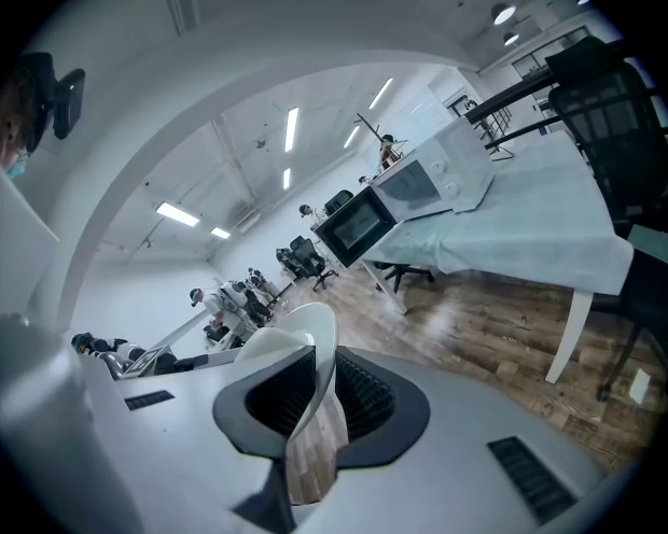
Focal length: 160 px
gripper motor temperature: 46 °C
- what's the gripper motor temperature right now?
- 46 °c
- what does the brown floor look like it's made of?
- wood or wood-look planks
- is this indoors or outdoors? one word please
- indoors
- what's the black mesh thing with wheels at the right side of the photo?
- an office chair
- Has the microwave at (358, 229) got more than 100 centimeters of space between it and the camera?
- No
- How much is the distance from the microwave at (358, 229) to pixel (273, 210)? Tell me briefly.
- Measured in 3D, the distance from the microwave at (358, 229) to pixel (273, 210) is 535.0 centimeters.
